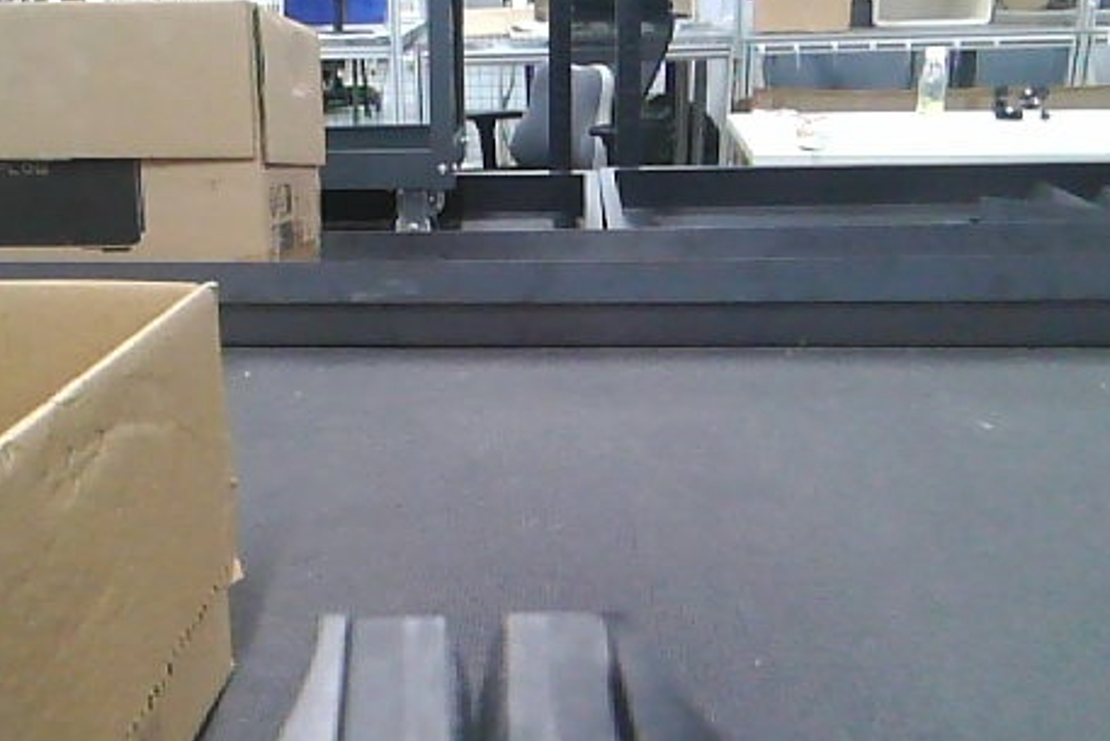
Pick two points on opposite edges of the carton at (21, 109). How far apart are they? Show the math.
Real size ≈ 22.4 cm
Opposite edges: (21, 3), (21, 258)
Size in pixels = 258 − 3 = 255 px
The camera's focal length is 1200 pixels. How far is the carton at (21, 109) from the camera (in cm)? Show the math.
Depth = focal length × real size / size in pixels = 1200 × 22.4 / 255 = 105.4 cm
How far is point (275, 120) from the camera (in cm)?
106.5
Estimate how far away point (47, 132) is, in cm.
103.5
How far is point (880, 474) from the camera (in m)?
0.776
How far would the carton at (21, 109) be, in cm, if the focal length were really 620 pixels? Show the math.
Depth = focal length × real size / size in pixels = 620 × 22.4 / 255 = 54.5 cm
